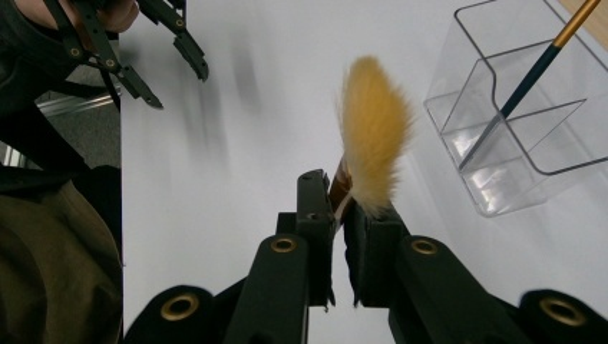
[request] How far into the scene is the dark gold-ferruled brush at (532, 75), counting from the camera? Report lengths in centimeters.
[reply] 21.1 cm
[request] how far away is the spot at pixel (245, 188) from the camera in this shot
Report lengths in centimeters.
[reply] 29.3 cm
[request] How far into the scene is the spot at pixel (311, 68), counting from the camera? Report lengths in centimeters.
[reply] 34.4 cm
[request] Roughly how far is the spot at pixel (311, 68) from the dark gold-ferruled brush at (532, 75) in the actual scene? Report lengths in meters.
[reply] 0.204 m
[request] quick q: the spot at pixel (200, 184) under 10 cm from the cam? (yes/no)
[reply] No
